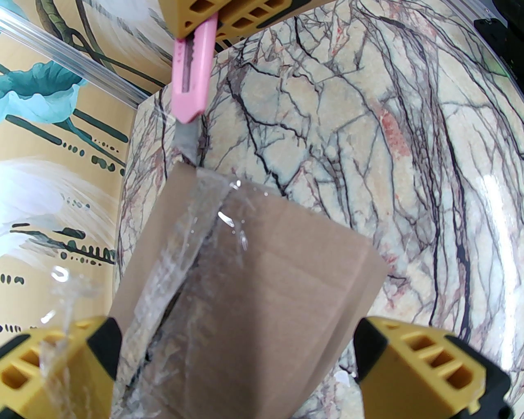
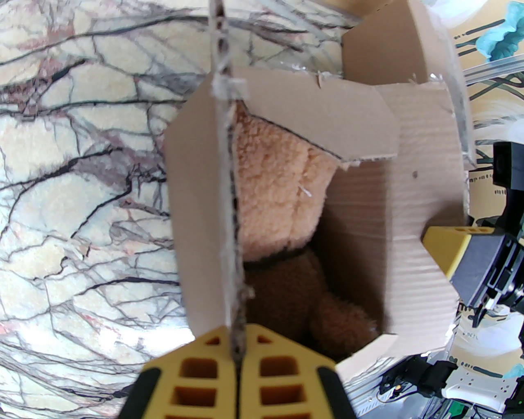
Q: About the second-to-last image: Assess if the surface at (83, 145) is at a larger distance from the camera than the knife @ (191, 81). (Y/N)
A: Y
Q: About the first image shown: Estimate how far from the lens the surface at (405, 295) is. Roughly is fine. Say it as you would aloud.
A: twenty-one centimetres
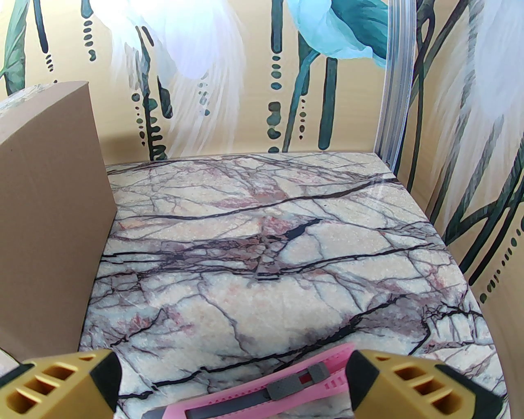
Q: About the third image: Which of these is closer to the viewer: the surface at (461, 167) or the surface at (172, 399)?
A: the surface at (172, 399)
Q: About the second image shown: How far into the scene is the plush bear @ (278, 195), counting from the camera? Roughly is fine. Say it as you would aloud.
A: eighteen centimetres
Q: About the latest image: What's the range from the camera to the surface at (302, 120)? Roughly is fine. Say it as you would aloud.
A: forty-two centimetres
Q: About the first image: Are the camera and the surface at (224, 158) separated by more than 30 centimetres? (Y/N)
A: Y
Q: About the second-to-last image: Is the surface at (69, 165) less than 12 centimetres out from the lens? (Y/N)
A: N
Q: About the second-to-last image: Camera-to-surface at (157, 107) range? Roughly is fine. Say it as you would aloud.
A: twenty-eight centimetres
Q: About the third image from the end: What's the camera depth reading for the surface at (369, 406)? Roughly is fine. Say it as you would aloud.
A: seven centimetres
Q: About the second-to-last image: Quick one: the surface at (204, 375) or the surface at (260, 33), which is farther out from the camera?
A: the surface at (260, 33)
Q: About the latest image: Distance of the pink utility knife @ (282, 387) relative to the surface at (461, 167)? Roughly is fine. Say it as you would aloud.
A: thirty-four centimetres
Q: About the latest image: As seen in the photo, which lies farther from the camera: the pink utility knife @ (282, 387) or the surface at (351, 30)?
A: the surface at (351, 30)
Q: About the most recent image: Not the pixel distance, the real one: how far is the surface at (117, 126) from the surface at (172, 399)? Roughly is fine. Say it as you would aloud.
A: forty centimetres
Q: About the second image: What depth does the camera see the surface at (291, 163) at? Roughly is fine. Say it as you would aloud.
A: seventeen centimetres
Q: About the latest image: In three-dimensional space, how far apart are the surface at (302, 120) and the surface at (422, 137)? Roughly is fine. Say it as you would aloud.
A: twenty centimetres
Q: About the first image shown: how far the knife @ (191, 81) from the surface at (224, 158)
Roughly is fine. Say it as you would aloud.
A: twenty-six centimetres
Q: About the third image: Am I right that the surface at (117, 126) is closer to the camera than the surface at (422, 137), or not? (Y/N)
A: N
